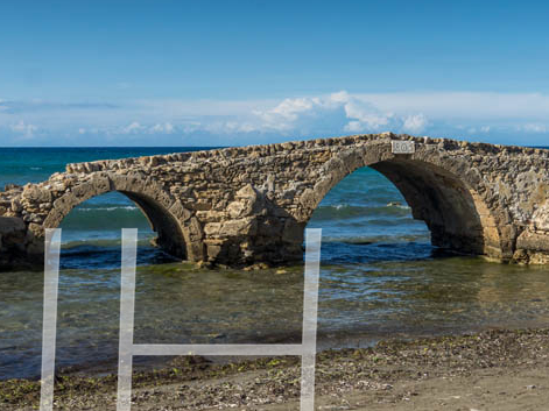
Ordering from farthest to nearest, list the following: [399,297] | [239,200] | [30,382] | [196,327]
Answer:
[239,200]
[399,297]
[196,327]
[30,382]

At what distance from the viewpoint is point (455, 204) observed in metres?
18.7

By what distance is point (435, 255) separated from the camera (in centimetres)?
1924

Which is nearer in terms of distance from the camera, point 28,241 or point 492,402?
point 492,402

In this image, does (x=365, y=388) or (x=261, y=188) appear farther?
(x=261, y=188)

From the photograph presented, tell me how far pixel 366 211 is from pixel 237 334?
71.1 ft

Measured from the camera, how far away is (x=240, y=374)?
27.5 ft

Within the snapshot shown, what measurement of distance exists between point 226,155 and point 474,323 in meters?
7.00

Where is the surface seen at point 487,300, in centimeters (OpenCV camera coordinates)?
(380, 170, 1328)

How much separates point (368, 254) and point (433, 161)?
4256 millimetres

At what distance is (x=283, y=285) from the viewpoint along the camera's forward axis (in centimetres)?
1482

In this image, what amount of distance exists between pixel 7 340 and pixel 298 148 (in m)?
7.90

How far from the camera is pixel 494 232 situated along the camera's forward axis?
56.9ft

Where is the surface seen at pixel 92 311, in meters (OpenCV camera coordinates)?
(-2.92, 1.71, 12.46)

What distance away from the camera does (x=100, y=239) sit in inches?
913

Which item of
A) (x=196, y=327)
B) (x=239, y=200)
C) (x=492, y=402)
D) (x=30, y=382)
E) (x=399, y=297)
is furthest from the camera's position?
(x=239, y=200)

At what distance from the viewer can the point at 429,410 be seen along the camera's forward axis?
6.62 meters

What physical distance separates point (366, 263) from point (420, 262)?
1296mm

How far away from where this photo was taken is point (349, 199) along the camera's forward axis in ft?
121

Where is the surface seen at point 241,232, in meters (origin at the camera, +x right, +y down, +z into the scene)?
(-0.68, 0.57, 16.17)

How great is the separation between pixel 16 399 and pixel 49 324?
349 cm

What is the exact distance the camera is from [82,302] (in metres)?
13.3
